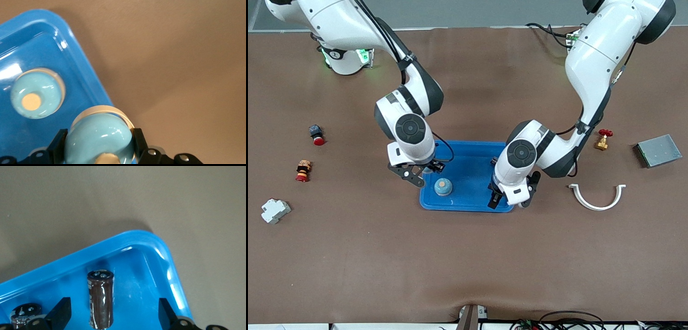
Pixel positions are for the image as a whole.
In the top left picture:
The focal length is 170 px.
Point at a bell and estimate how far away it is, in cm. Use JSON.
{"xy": [100, 143], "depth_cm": 12.2}
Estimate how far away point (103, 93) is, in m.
0.210
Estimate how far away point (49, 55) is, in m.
0.222
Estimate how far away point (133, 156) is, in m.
0.138
